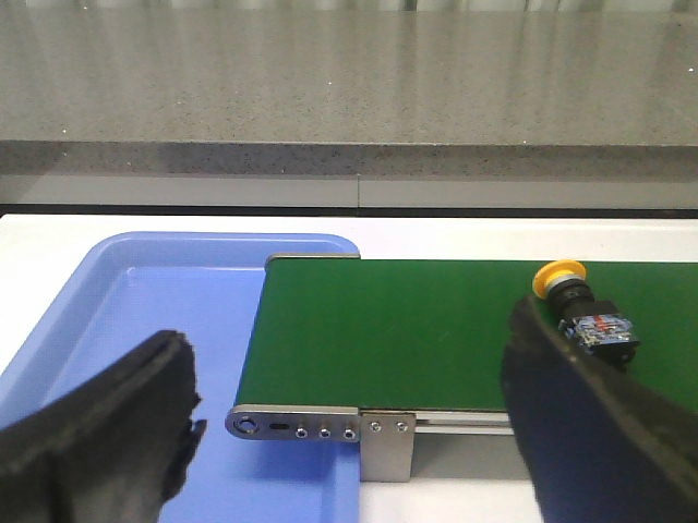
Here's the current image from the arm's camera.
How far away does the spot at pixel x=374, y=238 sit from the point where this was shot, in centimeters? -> ~58.6cm.
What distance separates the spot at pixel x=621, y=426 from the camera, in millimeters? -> ~73mm.
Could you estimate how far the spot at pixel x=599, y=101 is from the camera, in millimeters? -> ~656mm.
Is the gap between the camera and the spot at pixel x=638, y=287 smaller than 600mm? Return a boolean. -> True
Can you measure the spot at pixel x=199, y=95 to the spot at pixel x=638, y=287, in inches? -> ~21.2in.
